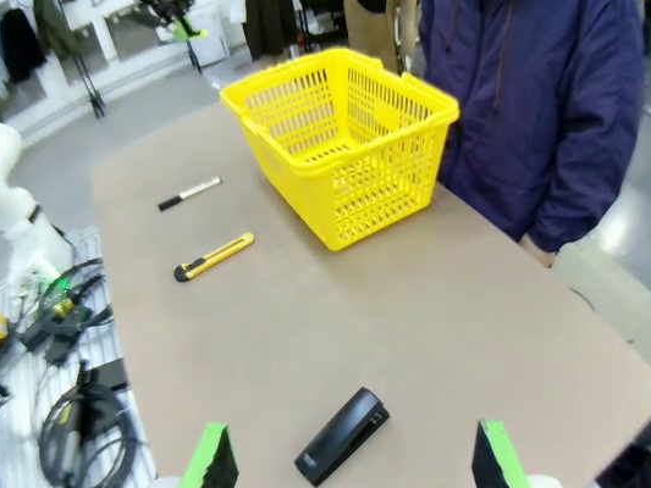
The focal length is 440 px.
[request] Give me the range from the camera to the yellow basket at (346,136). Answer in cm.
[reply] Depth: 85.4 centimeters.
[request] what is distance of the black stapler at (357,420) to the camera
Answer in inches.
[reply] It's 17.7 inches away.
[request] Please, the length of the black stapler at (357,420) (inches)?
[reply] Looks like 4.5 inches.
